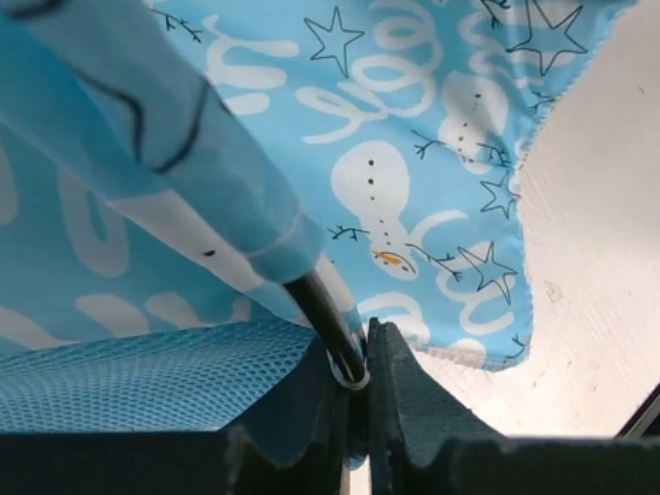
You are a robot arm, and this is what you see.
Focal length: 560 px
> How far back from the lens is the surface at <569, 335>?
0.322 m or so.
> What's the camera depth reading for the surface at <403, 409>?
It's about 0.085 m away.
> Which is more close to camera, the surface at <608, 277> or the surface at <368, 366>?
The surface at <368, 366> is closer to the camera.
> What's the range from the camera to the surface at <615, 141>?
Its depth is about 0.319 m.
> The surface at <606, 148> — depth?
It's 0.317 m away.
